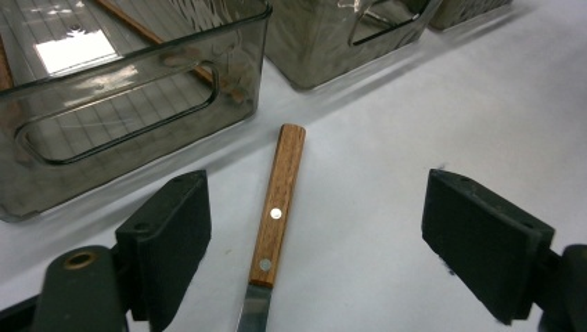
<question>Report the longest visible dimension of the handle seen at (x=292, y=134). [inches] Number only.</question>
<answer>3.8</answer>
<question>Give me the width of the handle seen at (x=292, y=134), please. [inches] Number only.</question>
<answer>0.5</answer>
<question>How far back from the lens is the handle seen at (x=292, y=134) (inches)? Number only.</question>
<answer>7.5</answer>
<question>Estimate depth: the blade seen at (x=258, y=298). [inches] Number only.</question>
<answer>5.8</answer>
